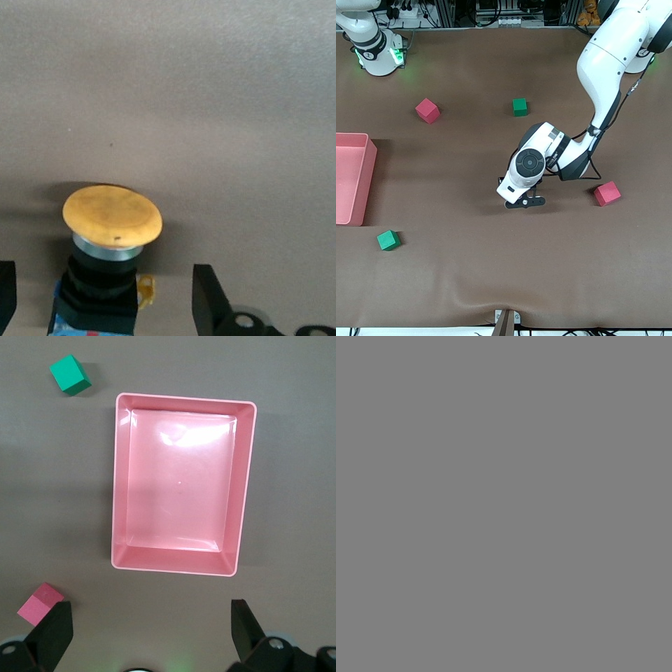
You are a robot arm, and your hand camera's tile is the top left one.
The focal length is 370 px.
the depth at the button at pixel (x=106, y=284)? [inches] Maybe 5.6in.
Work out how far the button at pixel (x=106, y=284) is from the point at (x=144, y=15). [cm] ~10.4cm
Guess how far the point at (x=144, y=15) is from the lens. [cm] 13.9cm.
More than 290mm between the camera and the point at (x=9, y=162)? nope
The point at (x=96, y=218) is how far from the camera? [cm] The camera is 13.6cm from the point at (x=96, y=218).
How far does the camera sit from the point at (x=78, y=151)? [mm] Somewhere near 154mm.
